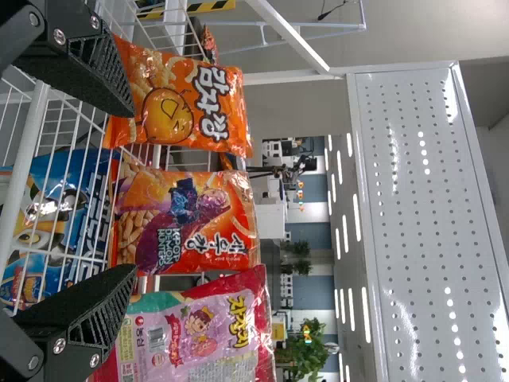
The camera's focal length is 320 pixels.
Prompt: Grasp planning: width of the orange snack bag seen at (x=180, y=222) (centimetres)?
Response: 14.2 cm

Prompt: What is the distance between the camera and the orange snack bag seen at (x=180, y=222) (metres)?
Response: 0.434 m

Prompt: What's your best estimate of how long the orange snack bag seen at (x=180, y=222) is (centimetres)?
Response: 20.3 cm

